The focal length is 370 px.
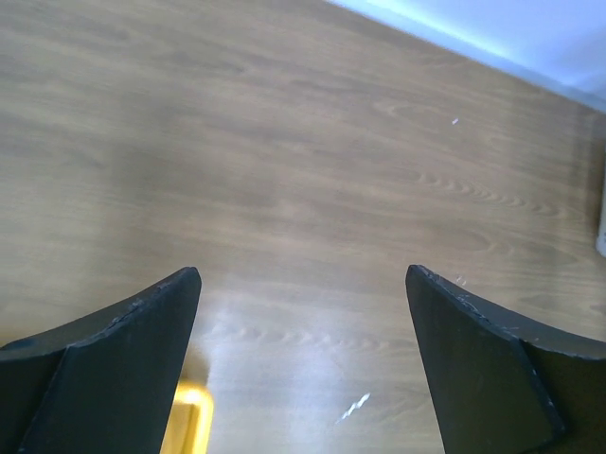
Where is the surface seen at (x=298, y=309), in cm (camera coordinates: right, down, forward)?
(-0.2, 8.9, 41.3)

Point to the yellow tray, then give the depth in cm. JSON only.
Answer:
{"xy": [194, 416], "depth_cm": 33.3}

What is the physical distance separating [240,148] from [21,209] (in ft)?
0.71

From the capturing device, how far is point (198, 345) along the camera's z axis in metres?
0.38

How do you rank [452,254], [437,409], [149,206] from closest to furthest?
1. [437,409]
2. [149,206]
3. [452,254]

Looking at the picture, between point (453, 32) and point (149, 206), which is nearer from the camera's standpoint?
point (149, 206)

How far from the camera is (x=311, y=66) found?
1.427ft

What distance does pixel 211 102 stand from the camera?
1.312 ft

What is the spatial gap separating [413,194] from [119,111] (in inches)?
13.58

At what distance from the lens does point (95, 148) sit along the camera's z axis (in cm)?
36.5

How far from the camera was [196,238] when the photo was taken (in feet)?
1.27

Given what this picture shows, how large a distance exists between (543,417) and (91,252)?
38.4 centimetres

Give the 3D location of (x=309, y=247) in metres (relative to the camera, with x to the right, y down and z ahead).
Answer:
(0.009, 0.020, 0.420)

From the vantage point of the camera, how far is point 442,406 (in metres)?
0.11

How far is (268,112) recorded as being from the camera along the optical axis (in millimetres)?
417

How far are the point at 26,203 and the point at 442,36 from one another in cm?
52.6

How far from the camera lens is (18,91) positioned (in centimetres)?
35.1

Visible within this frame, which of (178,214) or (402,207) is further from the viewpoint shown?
(402,207)
